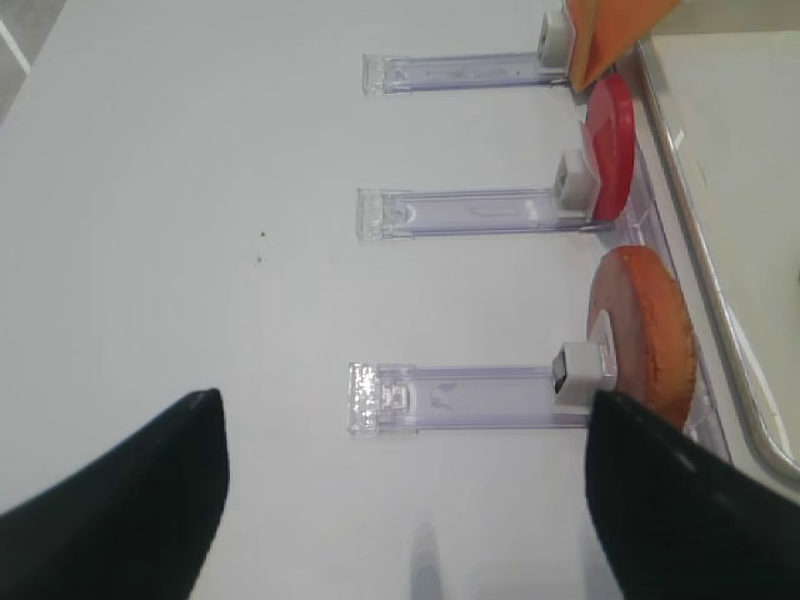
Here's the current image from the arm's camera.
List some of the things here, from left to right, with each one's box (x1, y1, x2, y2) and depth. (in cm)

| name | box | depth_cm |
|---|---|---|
| clear plastic rail | [348, 364, 588, 435] | 33.2 |
| clear plastic rail | [356, 189, 614, 240] | 40.1 |
| clear plastic rail | [362, 52, 569, 96] | 47.5 |
| white plastic block | [538, 6, 575, 72] | 43.6 |
| white plastic block | [552, 311, 618, 414] | 28.8 |
| white plastic block | [554, 150, 596, 212] | 36.3 |
| red round disc | [586, 74, 635, 221] | 33.9 |
| orange round disc | [588, 246, 696, 428] | 24.1 |
| white tray | [640, 31, 800, 481] | 43.5 |

